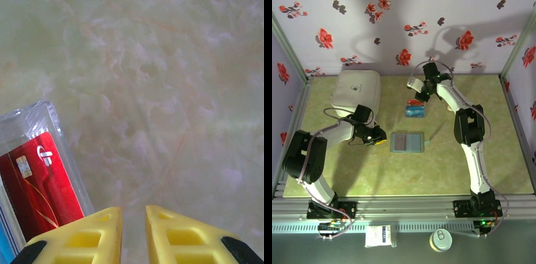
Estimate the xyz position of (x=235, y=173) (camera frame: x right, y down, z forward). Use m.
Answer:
(0.087, 0.034, 0.179)

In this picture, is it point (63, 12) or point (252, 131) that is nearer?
point (63, 12)

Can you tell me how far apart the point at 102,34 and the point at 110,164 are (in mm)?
100

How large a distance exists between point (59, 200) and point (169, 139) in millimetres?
95

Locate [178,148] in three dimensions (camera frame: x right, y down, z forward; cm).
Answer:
(3.7, 1.3, 17.0)

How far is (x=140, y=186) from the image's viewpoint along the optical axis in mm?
161

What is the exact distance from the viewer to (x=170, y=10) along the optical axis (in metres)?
0.181

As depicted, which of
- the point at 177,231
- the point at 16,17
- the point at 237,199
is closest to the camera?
the point at 177,231

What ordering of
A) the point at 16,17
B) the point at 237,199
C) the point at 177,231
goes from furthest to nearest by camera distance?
1. the point at 237,199
2. the point at 16,17
3. the point at 177,231

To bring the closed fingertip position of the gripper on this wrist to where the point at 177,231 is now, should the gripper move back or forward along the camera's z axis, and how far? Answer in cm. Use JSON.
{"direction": "back", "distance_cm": 2.2}

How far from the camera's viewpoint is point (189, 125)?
0.174 m

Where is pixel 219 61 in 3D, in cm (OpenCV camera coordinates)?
(7.6, -6.2, 18.6)

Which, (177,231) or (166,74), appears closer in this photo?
(177,231)

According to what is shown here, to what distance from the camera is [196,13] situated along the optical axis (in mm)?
186

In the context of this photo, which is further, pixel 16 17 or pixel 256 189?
pixel 256 189

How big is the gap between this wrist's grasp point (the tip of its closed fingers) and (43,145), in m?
0.055

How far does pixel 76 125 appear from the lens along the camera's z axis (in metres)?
0.155

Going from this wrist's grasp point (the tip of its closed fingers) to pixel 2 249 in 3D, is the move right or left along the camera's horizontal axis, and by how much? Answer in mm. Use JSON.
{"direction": "left", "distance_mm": 64}

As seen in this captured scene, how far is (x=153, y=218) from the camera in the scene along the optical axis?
7.6 centimetres

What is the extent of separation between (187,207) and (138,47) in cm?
13.3

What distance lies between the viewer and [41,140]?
10.4 cm

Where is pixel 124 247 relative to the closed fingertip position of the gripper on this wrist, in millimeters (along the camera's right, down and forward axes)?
(-6, 47, 61)

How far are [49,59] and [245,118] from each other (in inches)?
6.57

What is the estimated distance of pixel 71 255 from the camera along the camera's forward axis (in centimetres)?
5.8

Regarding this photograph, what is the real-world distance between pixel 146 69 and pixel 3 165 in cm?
12.0

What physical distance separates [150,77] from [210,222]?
0.126 meters

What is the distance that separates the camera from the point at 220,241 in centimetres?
6.1
